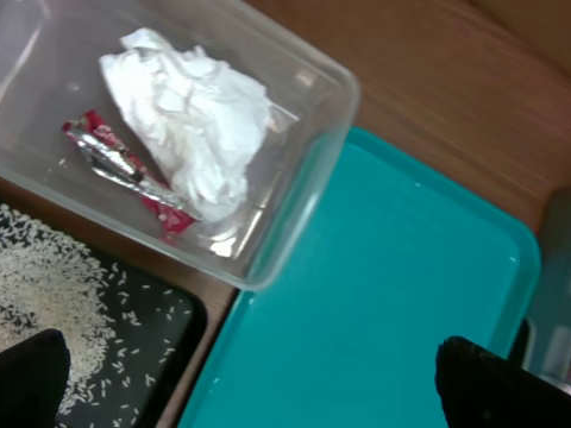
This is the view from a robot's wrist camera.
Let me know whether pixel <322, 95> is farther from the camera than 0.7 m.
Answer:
no
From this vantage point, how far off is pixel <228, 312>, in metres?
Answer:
approx. 0.370 m
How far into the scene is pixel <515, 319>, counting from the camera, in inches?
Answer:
approx. 17.6 in
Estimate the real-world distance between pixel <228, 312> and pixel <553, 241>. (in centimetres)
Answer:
approx. 37.3 cm
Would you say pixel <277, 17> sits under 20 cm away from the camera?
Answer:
no
